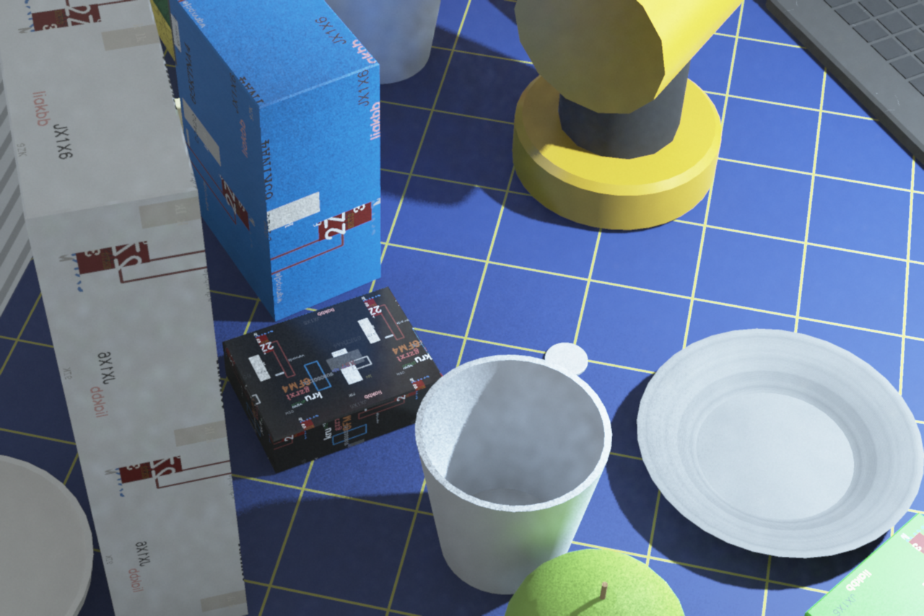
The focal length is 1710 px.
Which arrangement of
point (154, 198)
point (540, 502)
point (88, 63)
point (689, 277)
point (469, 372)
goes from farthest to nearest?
point (689, 277) > point (540, 502) > point (469, 372) > point (88, 63) > point (154, 198)

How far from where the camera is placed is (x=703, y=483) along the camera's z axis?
843 mm

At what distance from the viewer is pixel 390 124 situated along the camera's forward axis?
101.8cm

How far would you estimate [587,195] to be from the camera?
37.20 inches

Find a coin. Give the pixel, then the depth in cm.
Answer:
(568, 357), 90.0 cm

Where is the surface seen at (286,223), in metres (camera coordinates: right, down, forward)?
(-0.089, -0.043, 0.863)

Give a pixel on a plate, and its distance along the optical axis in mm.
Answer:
[780,443], 864 mm

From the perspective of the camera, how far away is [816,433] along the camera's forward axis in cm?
86.9

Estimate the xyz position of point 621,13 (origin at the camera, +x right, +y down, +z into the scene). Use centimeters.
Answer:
(8.0, -14.8, 85.7)

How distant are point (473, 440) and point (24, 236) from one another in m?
1.465

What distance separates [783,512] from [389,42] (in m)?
0.371

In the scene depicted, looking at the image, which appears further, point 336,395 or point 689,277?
point 689,277

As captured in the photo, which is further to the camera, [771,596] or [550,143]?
[550,143]

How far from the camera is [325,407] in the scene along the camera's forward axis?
0.840 meters

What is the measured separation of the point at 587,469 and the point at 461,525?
0.222 ft

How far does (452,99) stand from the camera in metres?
1.035

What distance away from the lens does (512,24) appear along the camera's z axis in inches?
42.65

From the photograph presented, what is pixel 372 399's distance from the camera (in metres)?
0.844

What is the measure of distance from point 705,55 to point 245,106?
366 mm
